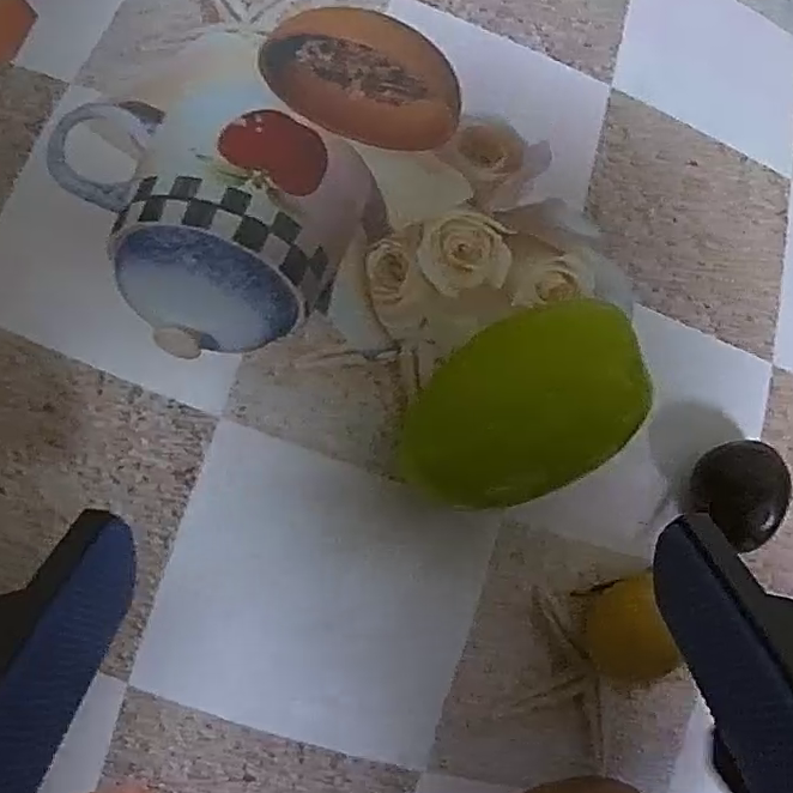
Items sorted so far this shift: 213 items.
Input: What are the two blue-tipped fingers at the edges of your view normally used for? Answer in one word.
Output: Gripping
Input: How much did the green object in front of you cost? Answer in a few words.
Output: Can't tell from the photo.
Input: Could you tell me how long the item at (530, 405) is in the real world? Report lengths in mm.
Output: 53
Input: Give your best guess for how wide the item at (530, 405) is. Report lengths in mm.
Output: 35
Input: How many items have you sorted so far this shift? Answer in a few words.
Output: 213 items.
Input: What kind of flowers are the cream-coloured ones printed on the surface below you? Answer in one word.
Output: Roses
